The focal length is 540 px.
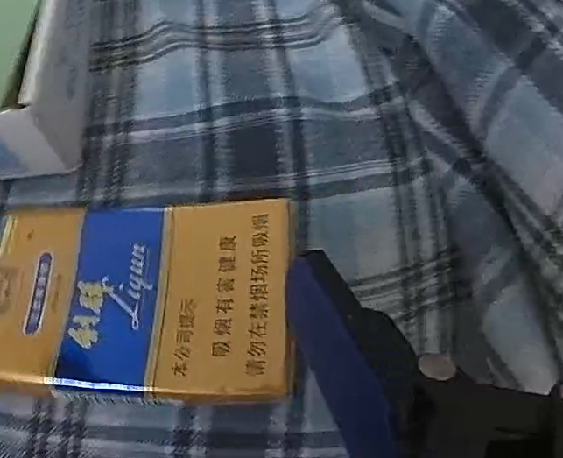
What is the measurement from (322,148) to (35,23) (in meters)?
0.113

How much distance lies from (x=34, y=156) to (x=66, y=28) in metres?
0.047

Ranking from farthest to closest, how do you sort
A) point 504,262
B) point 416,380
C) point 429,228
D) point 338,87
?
point 338,87, point 429,228, point 504,262, point 416,380

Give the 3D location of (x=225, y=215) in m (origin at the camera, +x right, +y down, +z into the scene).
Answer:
(-0.015, -0.004, 0.142)

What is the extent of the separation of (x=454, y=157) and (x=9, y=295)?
13.0 centimetres

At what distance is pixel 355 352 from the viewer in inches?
3.55

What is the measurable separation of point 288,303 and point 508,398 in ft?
0.178

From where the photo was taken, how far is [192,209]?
14.3 centimetres

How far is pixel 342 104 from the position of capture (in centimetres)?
17.4

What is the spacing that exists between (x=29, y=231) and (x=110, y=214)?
2.5cm

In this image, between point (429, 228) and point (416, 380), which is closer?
point (416, 380)

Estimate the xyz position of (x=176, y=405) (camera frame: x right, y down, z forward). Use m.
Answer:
(-0.026, 0.050, 0.142)

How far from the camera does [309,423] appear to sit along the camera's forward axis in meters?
0.138

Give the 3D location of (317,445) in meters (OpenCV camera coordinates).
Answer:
(0.013, 0.057, 0.136)

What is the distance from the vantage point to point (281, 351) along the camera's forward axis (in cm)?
12.6

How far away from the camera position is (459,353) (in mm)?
137

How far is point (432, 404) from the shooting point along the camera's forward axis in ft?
0.263

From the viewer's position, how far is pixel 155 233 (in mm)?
140

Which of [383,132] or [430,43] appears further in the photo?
[383,132]

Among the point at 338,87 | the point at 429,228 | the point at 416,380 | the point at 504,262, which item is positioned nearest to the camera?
the point at 416,380

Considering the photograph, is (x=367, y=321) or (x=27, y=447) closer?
(x=367, y=321)

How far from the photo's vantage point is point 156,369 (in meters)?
0.125
